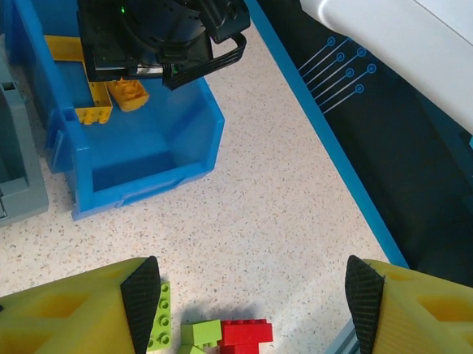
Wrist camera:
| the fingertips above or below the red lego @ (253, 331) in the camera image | above |
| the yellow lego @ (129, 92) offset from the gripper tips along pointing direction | 29.6 cm |
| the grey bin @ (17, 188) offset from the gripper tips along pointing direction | 14.1 cm |
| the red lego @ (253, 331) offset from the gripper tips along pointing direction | 15.4 cm |
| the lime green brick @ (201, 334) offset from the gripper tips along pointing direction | 13.2 cm |
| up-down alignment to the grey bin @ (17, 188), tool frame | down by 6.2 cm |
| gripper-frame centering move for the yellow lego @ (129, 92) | left by 14.8 cm and down by 2.6 cm |
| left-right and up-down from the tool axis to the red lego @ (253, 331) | right by 0.1 cm and down by 25.4 cm |
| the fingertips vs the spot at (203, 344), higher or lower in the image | higher |
